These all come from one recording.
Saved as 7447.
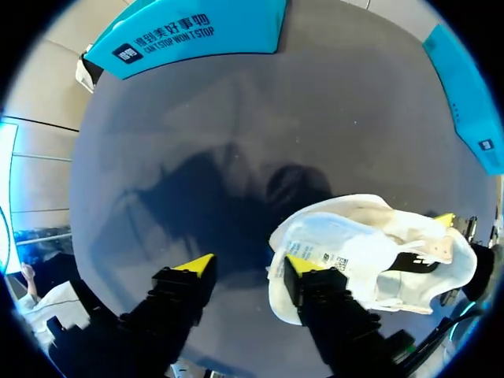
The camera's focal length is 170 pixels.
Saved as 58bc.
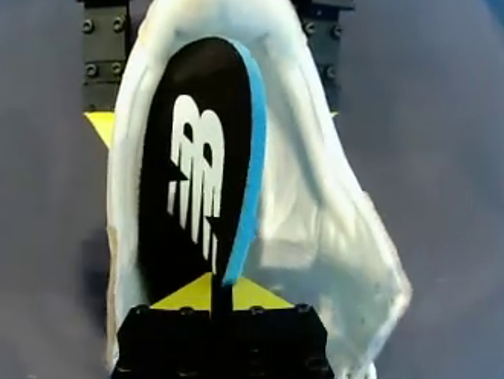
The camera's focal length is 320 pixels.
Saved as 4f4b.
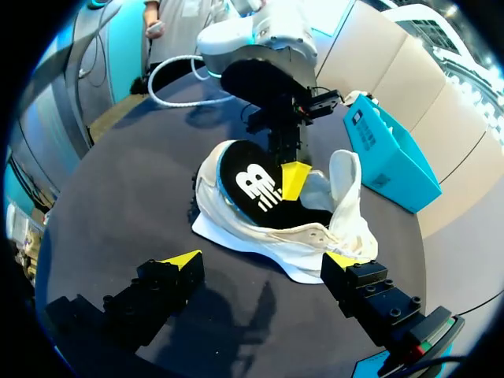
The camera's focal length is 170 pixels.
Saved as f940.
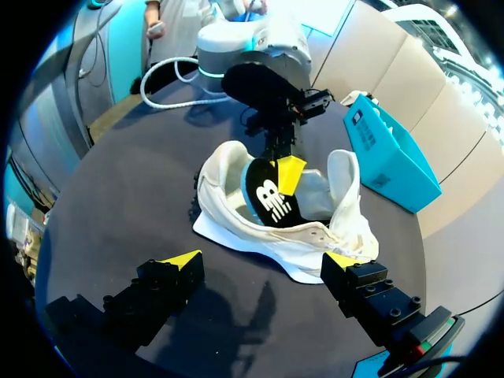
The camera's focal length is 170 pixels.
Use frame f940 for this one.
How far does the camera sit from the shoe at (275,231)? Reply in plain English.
It's roughly 0.142 m from the lens.
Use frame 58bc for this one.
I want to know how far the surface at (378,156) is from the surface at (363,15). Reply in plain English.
Somewhere around 0.113 m.
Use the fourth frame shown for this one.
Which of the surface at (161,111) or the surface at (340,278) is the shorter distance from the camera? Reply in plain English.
The surface at (340,278) is nearer.
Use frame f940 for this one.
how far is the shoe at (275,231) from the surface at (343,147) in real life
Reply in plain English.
About 0.410 m, straight-line.
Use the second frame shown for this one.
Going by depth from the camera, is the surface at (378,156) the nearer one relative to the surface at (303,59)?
no
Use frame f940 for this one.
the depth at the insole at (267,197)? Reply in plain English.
About 0.156 m from the camera.
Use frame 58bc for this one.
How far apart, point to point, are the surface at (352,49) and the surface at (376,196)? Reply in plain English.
Around 0.107 m, point to point.
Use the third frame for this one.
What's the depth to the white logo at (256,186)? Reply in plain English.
I'd estimate 0.147 m.
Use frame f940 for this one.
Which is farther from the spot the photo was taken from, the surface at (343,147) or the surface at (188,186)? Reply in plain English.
The more distant is the surface at (343,147).
